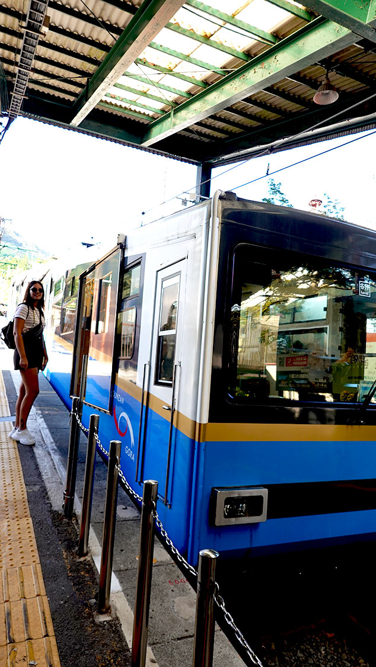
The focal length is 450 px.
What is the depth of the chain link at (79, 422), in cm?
389.8
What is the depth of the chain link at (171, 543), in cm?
214.8
